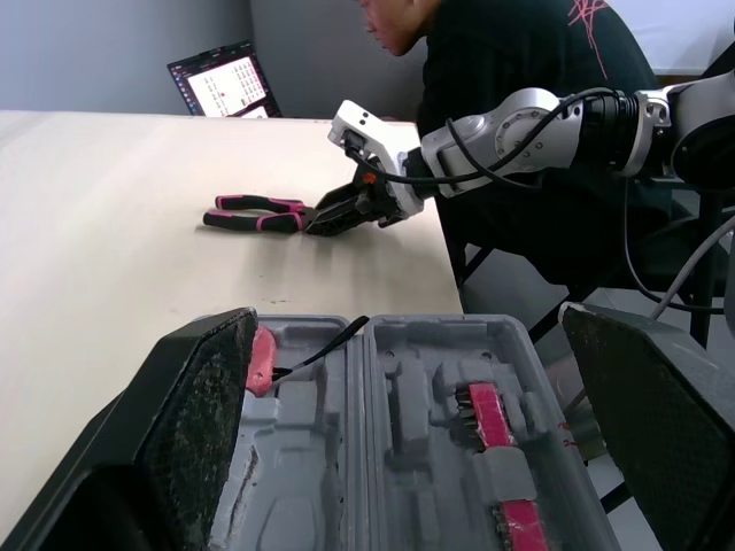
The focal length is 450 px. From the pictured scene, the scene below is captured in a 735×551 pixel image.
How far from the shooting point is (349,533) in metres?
0.209

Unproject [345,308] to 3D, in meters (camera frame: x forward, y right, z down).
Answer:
(0.358, -0.020, 0.024)

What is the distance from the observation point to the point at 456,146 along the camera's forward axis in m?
0.365

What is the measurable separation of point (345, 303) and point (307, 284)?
0.133 feet

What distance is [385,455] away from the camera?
9.69 inches

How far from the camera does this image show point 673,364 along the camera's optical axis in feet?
0.215

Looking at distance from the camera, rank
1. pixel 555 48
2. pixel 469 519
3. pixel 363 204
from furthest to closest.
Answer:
pixel 555 48
pixel 363 204
pixel 469 519

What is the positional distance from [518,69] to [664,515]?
0.789 meters

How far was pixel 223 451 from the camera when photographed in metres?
0.081

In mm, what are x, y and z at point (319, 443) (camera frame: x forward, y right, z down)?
(253, -28, 93)

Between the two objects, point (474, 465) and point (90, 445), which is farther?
point (474, 465)

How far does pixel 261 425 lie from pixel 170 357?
21.1 centimetres

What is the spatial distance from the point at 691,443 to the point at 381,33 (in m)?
0.954

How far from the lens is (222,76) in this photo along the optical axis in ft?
3.043

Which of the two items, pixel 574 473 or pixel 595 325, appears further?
pixel 574 473

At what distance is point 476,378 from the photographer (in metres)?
0.287

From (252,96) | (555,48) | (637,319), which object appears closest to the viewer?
(637,319)

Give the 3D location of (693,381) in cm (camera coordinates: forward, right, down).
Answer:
(6.2, 4.5, 1.4)

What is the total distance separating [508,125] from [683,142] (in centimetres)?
11.7

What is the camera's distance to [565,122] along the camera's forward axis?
32.6 centimetres

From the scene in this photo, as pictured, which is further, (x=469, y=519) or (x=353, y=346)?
(x=353, y=346)

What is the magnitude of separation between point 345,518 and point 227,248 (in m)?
0.276

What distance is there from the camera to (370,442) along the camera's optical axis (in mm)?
250
